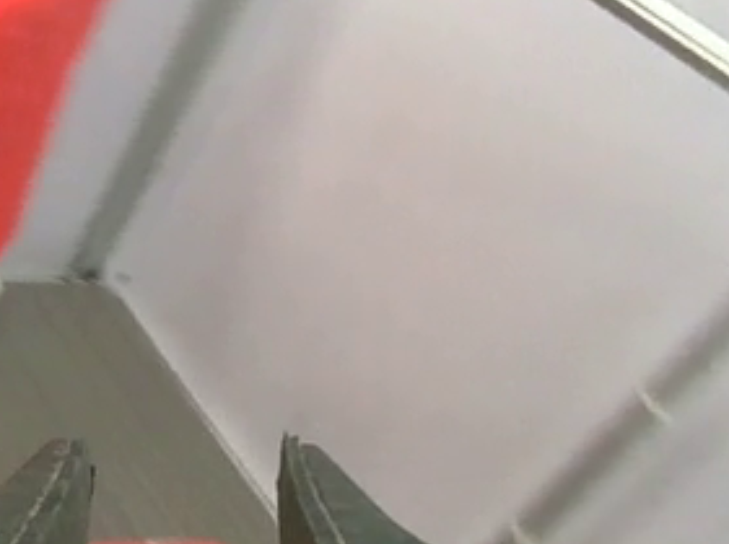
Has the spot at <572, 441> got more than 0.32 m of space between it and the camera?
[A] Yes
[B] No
[A] Yes
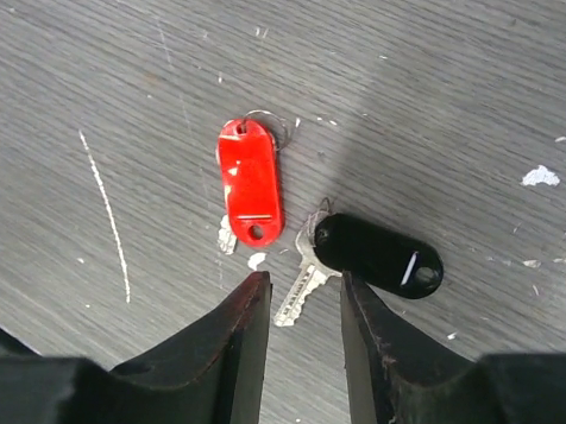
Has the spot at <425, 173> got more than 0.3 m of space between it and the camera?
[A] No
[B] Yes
[A] No
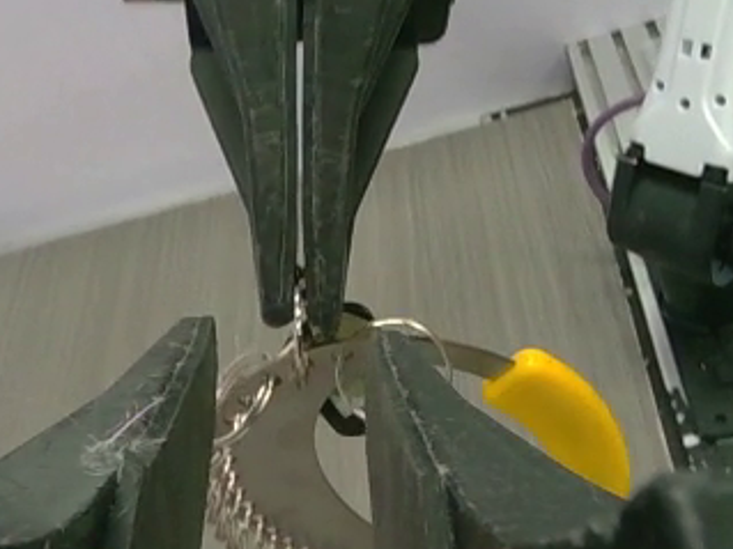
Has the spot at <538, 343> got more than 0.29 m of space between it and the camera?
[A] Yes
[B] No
[A] Yes
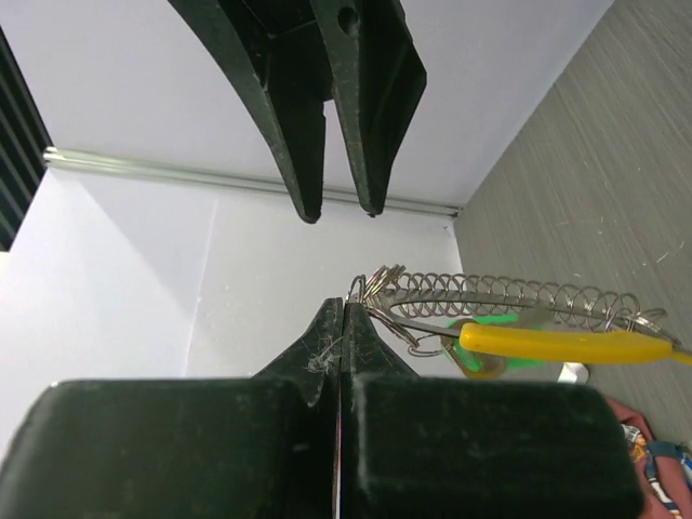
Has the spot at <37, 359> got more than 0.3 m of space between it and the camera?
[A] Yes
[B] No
[A] Yes
